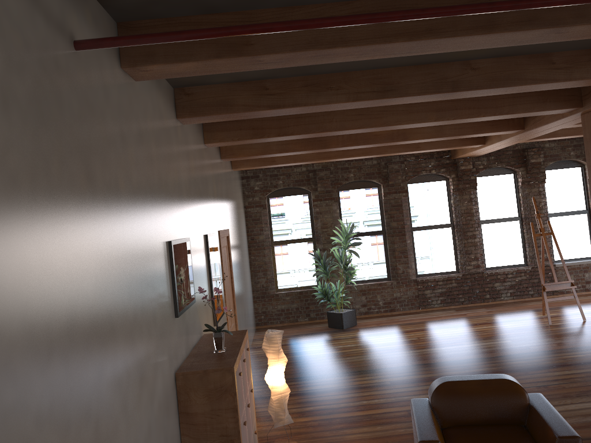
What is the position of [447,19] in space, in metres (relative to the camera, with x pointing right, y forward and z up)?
(0.88, 2.96, 1.03)

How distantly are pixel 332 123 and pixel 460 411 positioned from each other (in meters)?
3.26

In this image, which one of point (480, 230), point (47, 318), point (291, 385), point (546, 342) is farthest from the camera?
point (480, 230)

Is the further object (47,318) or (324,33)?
(324,33)

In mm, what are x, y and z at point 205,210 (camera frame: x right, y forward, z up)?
(-965, 5500, -139)

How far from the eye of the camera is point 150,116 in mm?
3517

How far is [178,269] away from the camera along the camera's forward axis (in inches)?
149

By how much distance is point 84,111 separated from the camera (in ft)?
7.58

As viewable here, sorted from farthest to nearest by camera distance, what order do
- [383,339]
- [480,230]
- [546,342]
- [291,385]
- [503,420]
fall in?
1. [480,230]
2. [383,339]
3. [546,342]
4. [291,385]
5. [503,420]

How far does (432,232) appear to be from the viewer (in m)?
10.9

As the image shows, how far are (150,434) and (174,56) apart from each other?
2.11 metres

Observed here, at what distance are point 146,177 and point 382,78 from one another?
226cm

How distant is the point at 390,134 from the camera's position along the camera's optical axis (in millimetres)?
7365

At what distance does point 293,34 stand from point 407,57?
5.12 feet

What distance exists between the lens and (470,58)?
439 centimetres

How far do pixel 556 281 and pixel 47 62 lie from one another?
8836 mm

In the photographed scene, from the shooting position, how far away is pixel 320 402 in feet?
19.7

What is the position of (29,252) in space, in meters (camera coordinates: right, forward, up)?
(-0.88, 1.70, -0.18)

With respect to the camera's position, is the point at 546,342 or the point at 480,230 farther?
the point at 480,230

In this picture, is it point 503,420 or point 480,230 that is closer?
point 503,420

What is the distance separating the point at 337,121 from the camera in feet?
19.3

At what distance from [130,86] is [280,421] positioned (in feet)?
11.4

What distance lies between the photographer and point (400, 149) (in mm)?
8838
